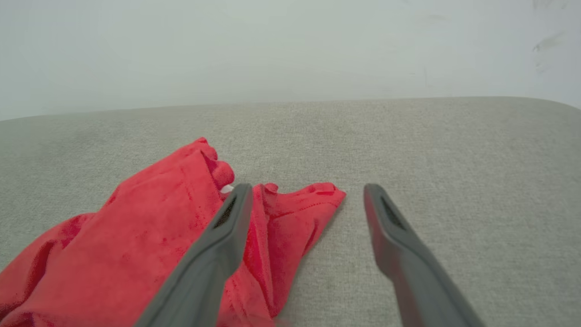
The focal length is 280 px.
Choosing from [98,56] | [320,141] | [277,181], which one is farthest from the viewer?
[98,56]

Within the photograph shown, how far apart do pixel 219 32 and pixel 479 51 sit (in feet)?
1.58

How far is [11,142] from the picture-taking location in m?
0.43

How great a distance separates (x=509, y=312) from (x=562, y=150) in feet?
0.70

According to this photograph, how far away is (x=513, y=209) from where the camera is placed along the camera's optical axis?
0.716 ft

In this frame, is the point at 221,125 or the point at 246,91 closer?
the point at 221,125

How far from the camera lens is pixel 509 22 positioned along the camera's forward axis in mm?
454

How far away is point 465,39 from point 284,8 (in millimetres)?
324

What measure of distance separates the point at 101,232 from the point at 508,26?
0.63 metres

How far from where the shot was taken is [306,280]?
7.56 inches

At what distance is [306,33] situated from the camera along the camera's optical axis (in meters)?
0.52

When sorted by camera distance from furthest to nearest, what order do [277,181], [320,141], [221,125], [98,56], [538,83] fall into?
[98,56] > [538,83] > [221,125] > [320,141] > [277,181]

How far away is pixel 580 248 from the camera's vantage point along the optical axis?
185 millimetres

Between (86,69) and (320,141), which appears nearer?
(320,141)

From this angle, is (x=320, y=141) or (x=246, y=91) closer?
(x=320, y=141)

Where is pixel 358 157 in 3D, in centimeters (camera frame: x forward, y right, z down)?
(28.8, 7.1, -0.7)

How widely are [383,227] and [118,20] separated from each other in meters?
0.66

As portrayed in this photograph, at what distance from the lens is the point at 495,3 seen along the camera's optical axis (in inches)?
17.41

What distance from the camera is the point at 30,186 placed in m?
0.32

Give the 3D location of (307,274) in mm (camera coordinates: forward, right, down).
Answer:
(196, 12, 79)

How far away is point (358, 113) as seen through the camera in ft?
1.22

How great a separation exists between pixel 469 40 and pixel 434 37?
0.203 ft

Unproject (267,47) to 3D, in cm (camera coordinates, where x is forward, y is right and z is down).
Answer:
(54.4, -4.4, -22.2)
